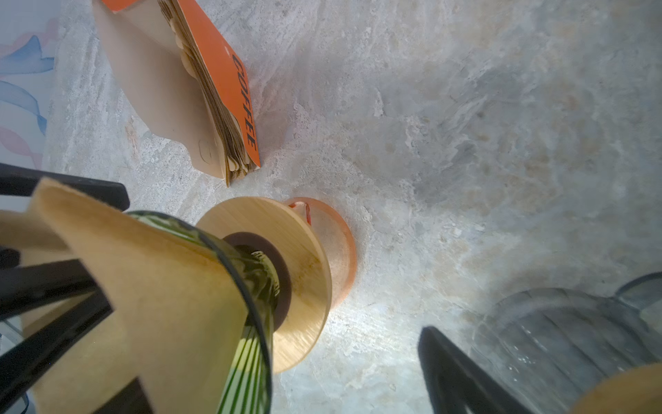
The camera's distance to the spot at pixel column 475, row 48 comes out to 18.7cm.
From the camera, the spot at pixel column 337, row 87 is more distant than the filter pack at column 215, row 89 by 4.9cm.
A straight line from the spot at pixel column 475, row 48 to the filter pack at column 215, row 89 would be 20.9cm long.
